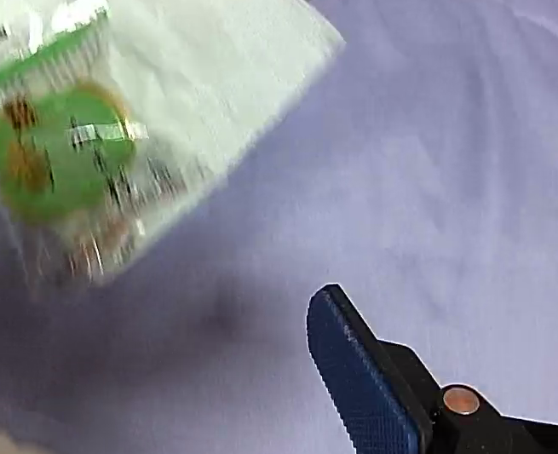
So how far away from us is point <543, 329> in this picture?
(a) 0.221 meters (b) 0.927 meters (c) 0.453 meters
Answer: a
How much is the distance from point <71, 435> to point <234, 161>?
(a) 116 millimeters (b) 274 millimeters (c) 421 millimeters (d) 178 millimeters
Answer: a
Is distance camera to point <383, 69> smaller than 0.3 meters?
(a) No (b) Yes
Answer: b
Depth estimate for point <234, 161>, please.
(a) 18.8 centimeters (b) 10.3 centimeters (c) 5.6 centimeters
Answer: a
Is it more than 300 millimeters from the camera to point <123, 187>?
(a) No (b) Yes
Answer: a
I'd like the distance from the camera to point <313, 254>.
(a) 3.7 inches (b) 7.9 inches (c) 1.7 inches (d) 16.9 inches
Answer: b
